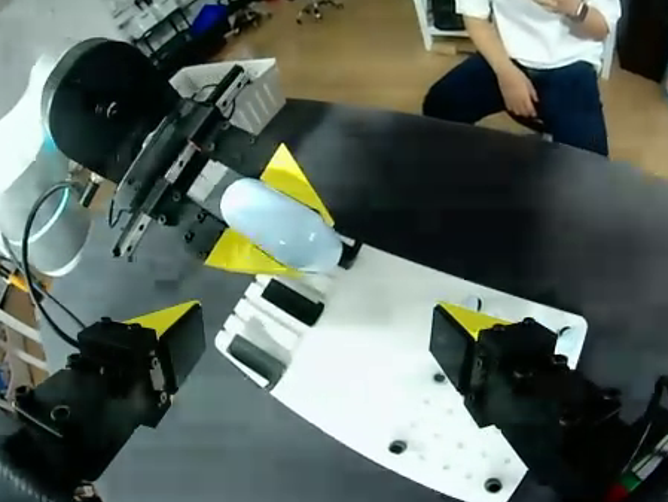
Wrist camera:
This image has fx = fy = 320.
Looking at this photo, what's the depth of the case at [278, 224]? approx. 0.121m
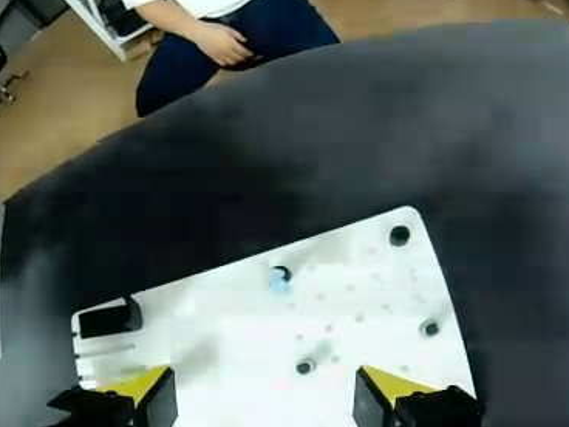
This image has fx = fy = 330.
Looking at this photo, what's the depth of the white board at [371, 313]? approx. 0.191m
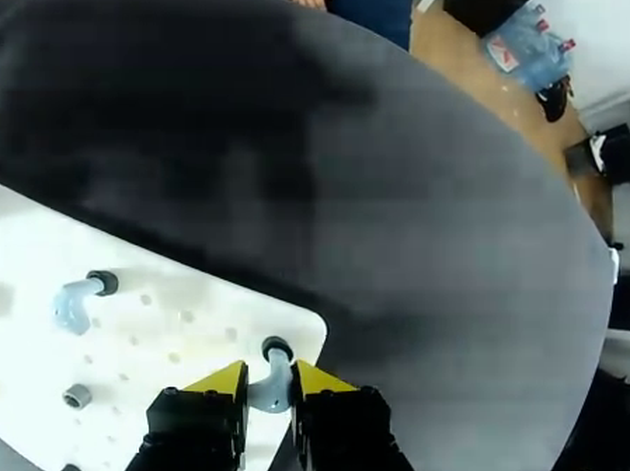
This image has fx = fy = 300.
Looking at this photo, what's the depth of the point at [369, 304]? approx. 0.143m
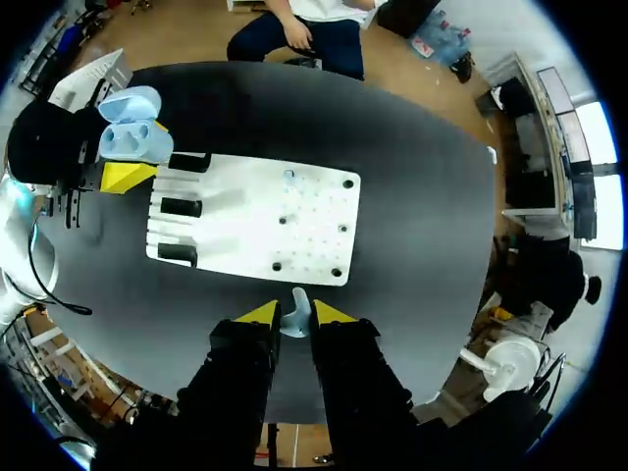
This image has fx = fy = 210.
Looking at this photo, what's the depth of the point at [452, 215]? approx. 0.314m
